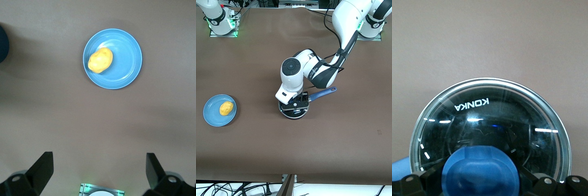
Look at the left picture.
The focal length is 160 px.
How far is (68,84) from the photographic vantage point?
1.931 ft

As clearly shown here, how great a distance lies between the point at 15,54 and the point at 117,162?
562mm

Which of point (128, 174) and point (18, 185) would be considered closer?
point (18, 185)

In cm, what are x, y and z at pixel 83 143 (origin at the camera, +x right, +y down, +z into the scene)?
(-5.8, 18.2, 63.7)

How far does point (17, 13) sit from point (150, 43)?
45.9cm

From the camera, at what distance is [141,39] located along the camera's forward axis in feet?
1.717

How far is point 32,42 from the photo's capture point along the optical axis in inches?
22.40

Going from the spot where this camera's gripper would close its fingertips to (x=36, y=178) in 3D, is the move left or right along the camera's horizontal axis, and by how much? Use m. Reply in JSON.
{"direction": "left", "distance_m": 0.049}

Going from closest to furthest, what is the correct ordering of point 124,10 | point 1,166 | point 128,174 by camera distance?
point 124,10
point 128,174
point 1,166

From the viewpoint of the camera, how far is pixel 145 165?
2.062 ft

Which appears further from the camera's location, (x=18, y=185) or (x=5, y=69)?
(x=5, y=69)

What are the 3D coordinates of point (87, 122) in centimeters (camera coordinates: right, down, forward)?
(-4.1, 9.5, 61.4)

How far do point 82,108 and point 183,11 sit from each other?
1.567 ft

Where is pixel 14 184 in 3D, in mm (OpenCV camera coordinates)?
(-52, 55, 104)

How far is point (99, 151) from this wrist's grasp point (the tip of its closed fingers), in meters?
0.498

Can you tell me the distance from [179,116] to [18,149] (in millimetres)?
659

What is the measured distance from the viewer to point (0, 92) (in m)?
0.627

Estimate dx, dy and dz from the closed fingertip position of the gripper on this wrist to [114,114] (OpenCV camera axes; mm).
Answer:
(61, 2, 430)

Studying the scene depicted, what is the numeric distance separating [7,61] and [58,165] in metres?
0.450

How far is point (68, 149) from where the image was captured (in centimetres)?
65.0

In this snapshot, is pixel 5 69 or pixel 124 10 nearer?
pixel 124 10

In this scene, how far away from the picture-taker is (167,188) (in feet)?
0.300

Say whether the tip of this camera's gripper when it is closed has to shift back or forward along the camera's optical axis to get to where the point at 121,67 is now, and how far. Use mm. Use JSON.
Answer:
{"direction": "forward", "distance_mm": 383}

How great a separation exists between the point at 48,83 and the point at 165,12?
0.471m

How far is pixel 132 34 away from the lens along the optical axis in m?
0.523

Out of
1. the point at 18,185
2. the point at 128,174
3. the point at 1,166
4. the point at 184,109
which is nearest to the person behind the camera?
the point at 18,185

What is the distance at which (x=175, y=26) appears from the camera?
1.643 ft
